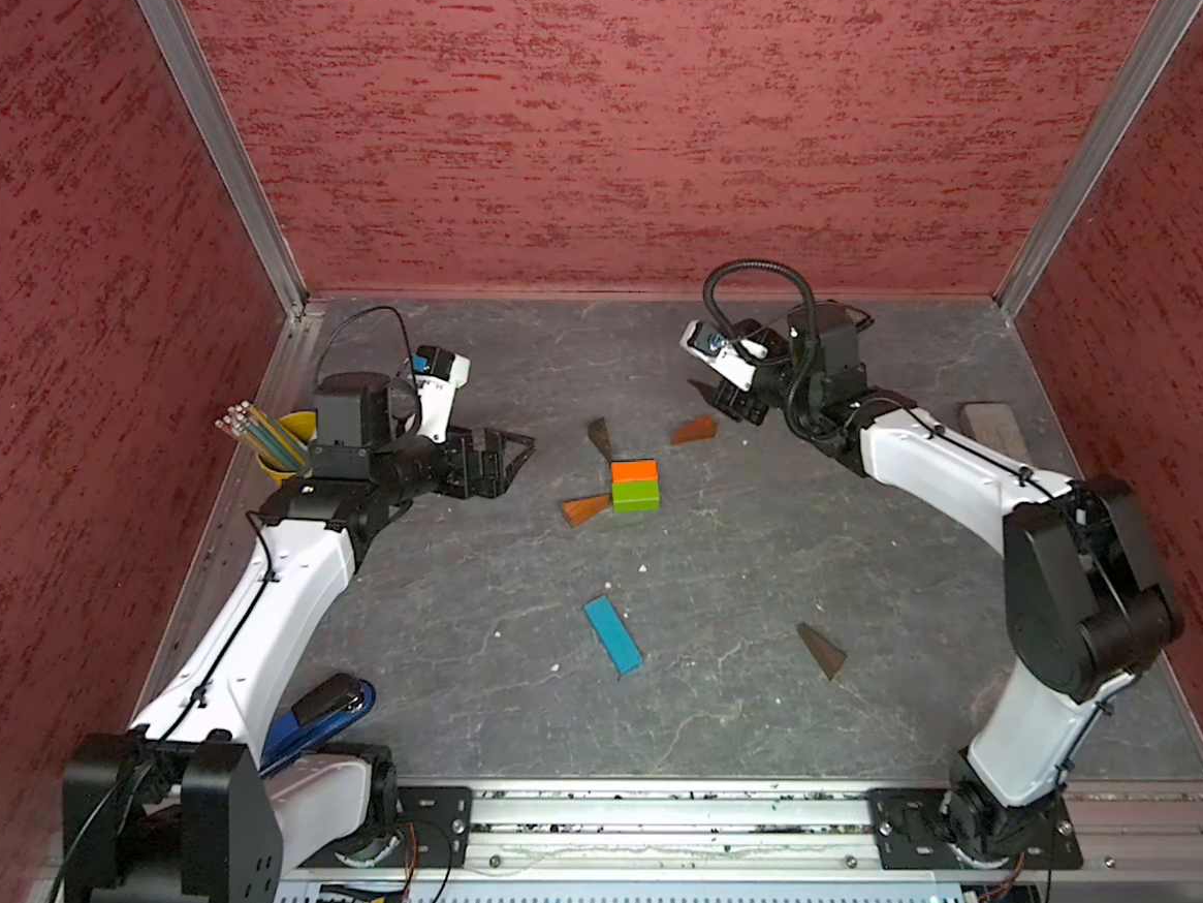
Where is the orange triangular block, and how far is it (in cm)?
(577, 511), 96.0 cm
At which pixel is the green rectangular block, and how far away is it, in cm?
(626, 496), 96.8 cm
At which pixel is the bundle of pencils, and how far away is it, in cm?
(272, 437), 89.2 cm
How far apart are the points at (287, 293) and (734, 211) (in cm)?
73.9
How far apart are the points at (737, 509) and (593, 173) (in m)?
0.512
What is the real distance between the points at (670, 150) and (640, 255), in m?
0.200
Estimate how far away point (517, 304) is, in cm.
123.5
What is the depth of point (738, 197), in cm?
110.1
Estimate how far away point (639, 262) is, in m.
1.198
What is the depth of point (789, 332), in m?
0.749
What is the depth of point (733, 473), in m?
1.027
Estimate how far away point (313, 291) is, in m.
1.266
